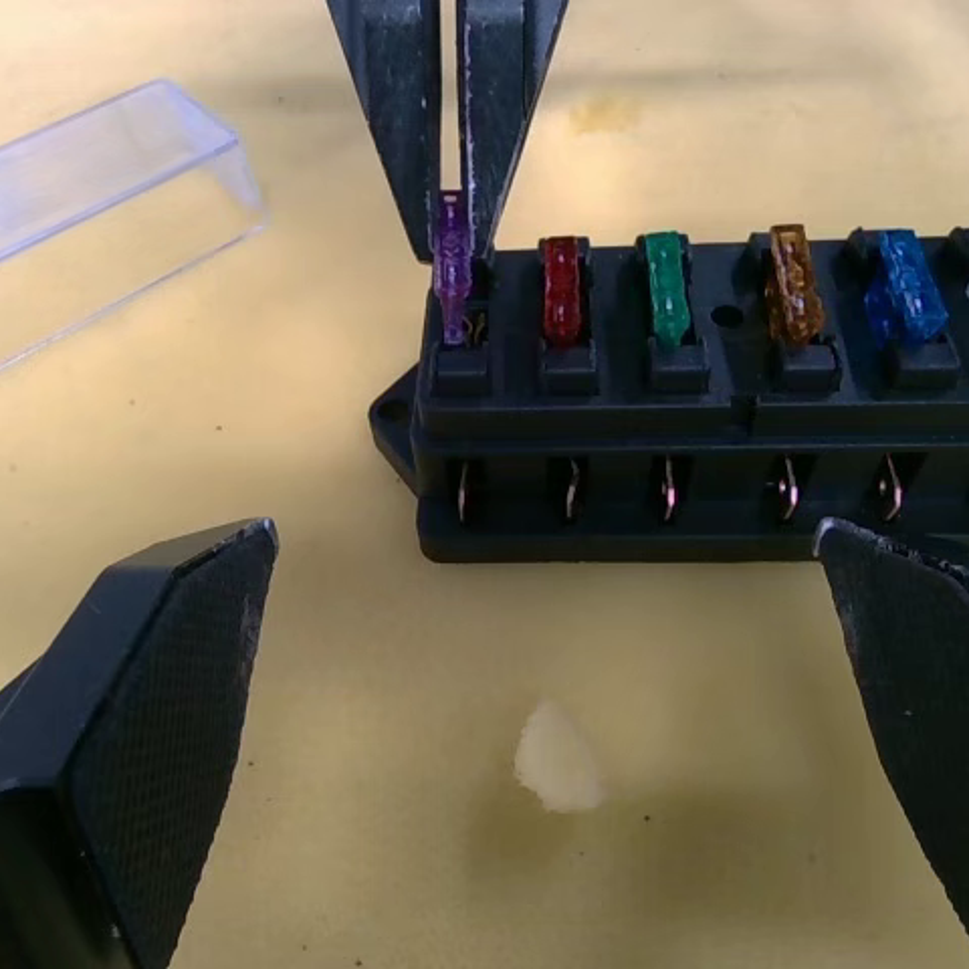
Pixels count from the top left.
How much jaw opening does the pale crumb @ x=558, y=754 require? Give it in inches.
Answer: Approximately 0.4 inches.
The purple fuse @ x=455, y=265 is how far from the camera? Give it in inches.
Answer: Roughly 4.3 inches from the viewpoint.
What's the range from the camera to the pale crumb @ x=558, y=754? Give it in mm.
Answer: It's 108 millimeters away.
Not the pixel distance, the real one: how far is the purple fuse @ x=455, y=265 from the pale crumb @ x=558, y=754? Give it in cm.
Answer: My estimate is 6.8 centimeters.
